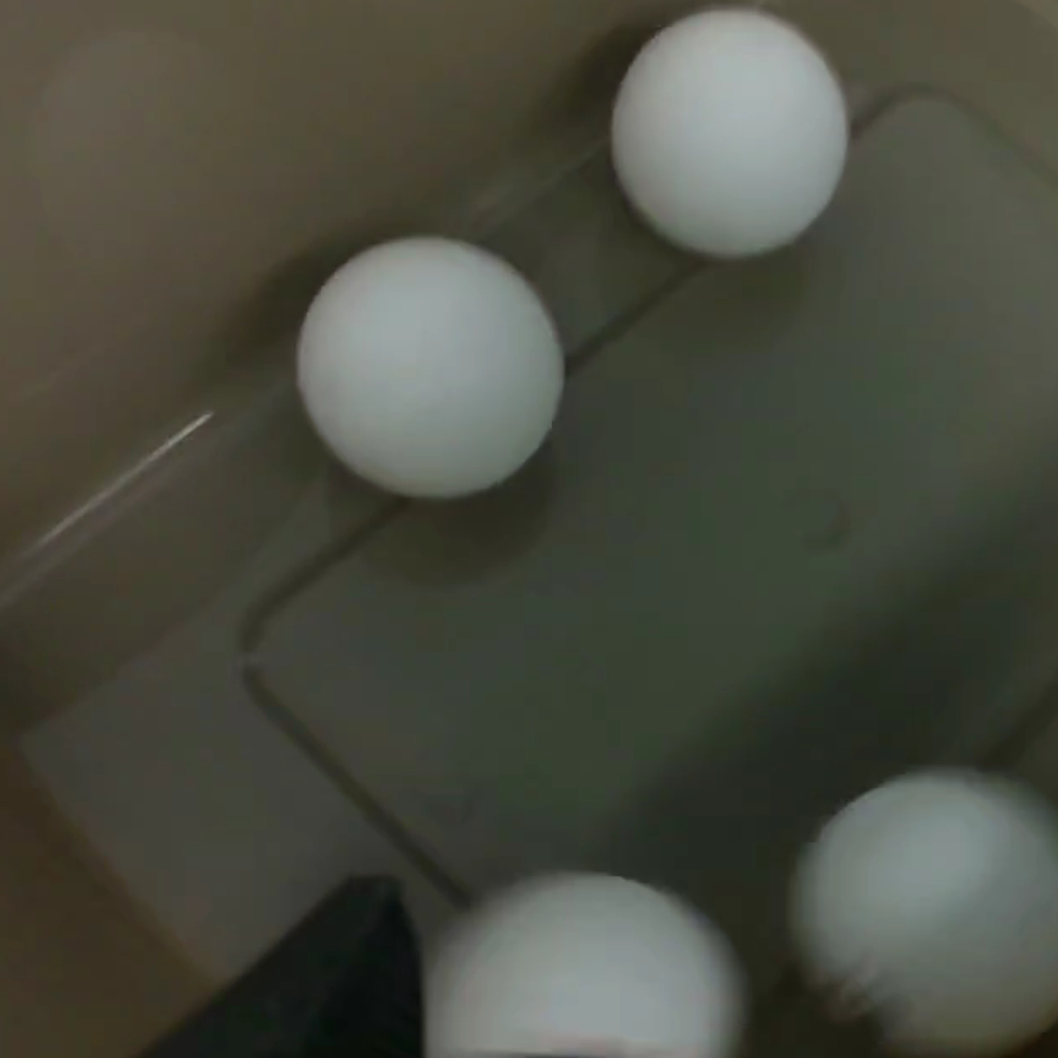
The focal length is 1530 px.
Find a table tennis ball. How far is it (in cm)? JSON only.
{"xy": [432, 352], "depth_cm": 22.9}
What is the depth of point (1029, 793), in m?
0.244
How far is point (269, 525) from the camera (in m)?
0.247
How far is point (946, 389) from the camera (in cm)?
27.3
